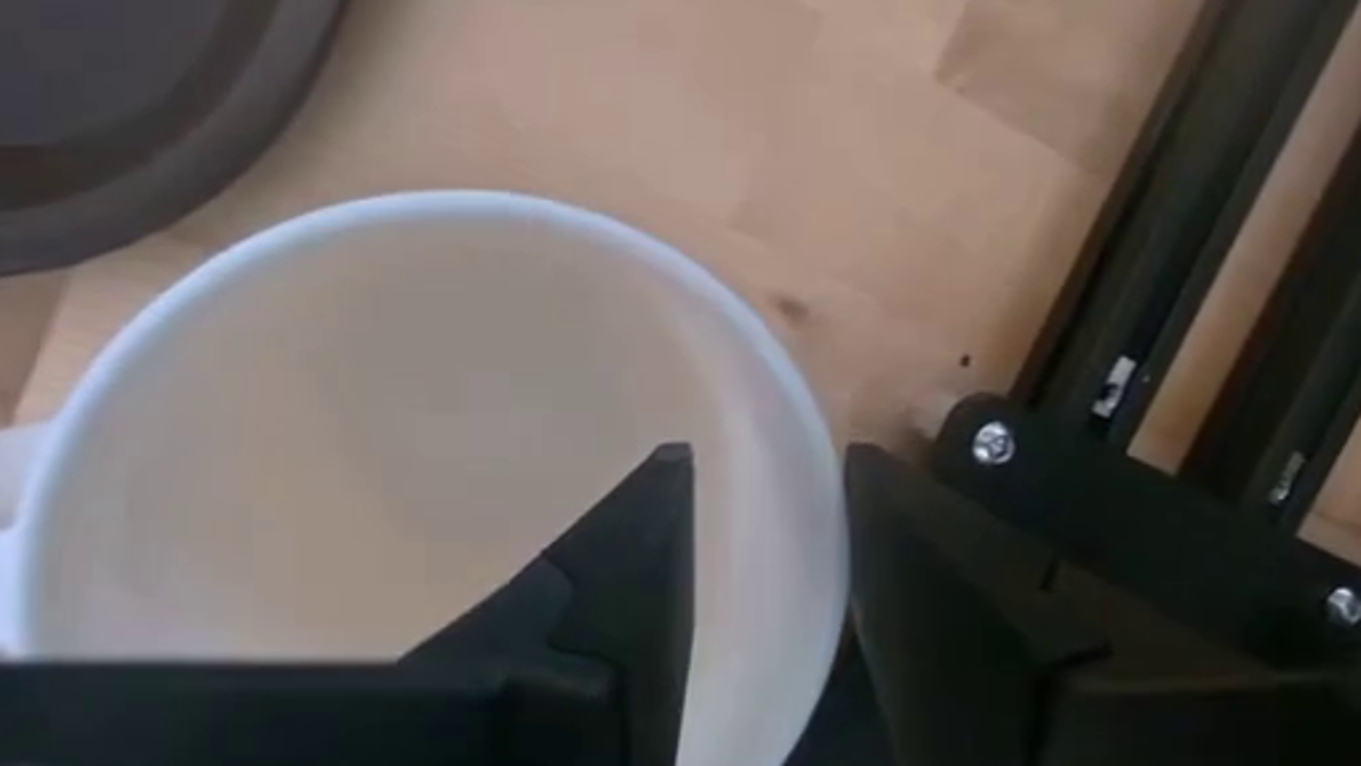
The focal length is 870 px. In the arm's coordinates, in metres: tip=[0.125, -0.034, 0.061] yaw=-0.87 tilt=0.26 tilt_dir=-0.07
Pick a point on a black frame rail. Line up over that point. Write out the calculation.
Black frame rail: pixel (1159, 241)
Going straight down, the gripper lands at: (663, 360)
Error right in the image: about 0.108 m
Error up in the image: about 0.026 m
Image right, in the arm's axes = (cos(yaw), sin(yaw)) = (cos(-0.87), sin(-0.87)) = (0.645, -0.764)
Image up, in the arm's axes = (-sin(yaw), cos(yaw)) = (0.764, 0.645)
Move = error right * image right + error up * image up = 0.108 * (0.645, -0.764) + 0.026 * (0.764, 0.645) = (0.090, -0.066) m
Goal = tip + move = (0.125, -0.034) + (0.090, -0.066) = (0.215, -0.100) m
Length of the move = sqrt(0.090^2 + (-0.066)^2) = 0.112 m
Lined up to begin with (within 0.02 m)? 0.112 >= 0.02, so no
